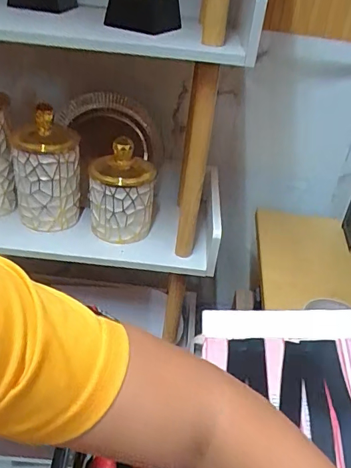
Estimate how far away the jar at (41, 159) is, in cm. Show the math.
Edges: (44, 102), (47, 232)
Real size ≈ 21.9 cm
Apparent size = √((47 − 44)² + (232 − 102)²) = 130 px
Focal length ≈ 460 px
Depth = focal length × real size / apparent size = 460 × 21.9 / 130 = 77.5 cm
